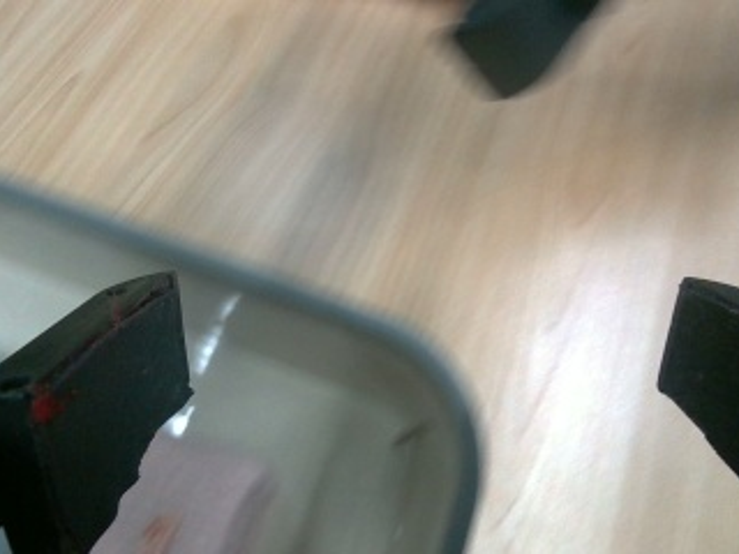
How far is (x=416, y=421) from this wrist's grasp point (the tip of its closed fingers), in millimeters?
114

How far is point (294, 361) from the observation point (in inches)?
8.70

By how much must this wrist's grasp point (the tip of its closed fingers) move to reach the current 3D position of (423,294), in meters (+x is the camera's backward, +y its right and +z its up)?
(-0.122, 0.014, -0.002)

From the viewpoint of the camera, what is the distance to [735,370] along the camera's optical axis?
2.91 inches

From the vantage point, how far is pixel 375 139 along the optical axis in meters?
0.267

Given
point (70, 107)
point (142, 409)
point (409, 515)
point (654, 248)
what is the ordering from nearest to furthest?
point (142, 409) < point (409, 515) < point (654, 248) < point (70, 107)

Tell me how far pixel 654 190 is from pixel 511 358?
12.5cm

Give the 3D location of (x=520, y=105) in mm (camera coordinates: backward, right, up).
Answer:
(-279, 85, 97)

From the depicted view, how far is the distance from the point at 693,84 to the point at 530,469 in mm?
243

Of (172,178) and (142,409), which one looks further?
(172,178)

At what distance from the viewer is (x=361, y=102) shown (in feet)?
0.907

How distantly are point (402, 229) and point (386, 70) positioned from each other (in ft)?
0.337

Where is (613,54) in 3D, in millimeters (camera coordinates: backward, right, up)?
(-295, 146, 133)

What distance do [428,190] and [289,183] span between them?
7.1 cm

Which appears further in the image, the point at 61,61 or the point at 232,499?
the point at 61,61

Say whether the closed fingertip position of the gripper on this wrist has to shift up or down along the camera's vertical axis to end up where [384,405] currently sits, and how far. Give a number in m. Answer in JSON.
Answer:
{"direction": "down", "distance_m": 0.048}

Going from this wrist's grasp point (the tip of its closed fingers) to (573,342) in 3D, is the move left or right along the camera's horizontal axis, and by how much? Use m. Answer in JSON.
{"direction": "right", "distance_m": 0.082}

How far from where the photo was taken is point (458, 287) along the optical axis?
236 mm

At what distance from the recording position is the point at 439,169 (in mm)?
261

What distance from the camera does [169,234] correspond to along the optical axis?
0.243m

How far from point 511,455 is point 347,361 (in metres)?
0.080

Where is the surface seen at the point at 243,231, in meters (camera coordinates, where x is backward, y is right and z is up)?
(-0.245, -0.061, 0.022)

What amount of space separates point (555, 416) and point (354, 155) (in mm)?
160

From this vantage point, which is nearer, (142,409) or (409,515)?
(142,409)

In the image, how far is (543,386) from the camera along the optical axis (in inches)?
8.63

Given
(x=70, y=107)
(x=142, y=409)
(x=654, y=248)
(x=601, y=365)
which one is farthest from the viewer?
(x=70, y=107)

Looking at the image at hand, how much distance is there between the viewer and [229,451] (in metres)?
0.206
